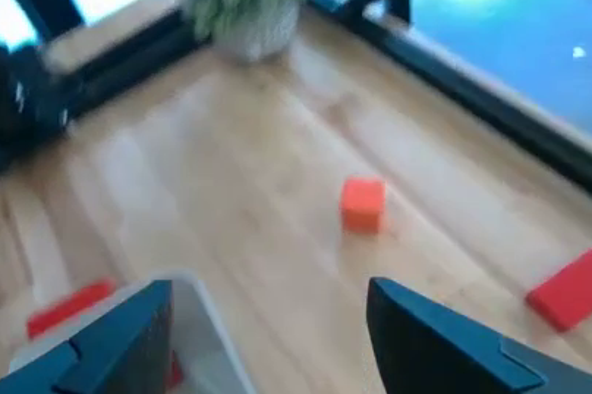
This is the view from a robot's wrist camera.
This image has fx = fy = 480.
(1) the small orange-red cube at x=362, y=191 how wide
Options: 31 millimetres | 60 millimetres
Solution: 31 millimetres
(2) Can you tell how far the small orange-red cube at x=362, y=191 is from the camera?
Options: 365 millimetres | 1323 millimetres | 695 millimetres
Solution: 365 millimetres
